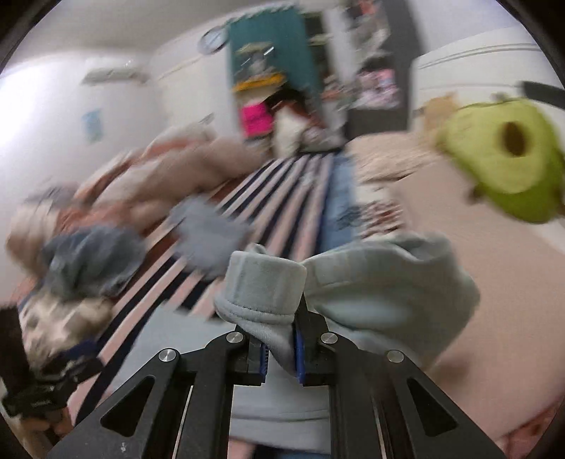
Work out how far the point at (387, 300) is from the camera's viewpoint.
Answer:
13 centimeters
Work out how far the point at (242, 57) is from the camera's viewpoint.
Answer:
202 centimeters
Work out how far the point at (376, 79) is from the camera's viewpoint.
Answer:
141 centimeters
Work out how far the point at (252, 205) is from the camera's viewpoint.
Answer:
71 centimeters
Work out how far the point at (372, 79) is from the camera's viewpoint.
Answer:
145 centimeters
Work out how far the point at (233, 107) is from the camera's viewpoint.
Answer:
257 centimeters
